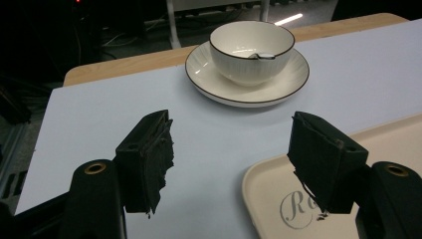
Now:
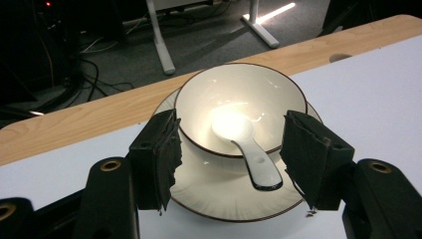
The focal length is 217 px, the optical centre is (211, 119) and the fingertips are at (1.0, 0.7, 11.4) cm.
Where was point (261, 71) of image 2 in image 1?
[268, 26]
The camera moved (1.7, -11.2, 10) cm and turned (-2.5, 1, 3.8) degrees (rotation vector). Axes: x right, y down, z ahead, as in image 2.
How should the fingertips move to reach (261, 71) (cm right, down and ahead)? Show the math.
Same point in image 1: (268, 26)
Lens distortion: small
Without the rotation = (268, 26) rotated by (2.5, -1, -3.8) degrees = (258, 11)
Shift in y = 11 - 71 = -60 px
Pixels from centre = 11 - 119 = -108 px
Depth = (focal length * move down - pixels from centre * move ahead) / shift = (217 * (-11.2) - (-108) * 10) / (-60) = (-2430.4 - (-1080)) / (-60) = -1350.4 / (-60) = 22.5 cm
Right of the camera = (x - centre x) * depth / focal length = (261 - 211) * 22.5 / 217 = 5.2 cm
Down from the camera = (y - centre y) * depth / focal length = (71 - 119) * 22.5 / 217 = -5.0 cm
Offset = (right, down, depth) - fingertips = (5.2, -5.0, 22.5) - (1.0, 0.7, 11.4) = (4.2, -5.7, 11.1) cm
Between the fingers? no
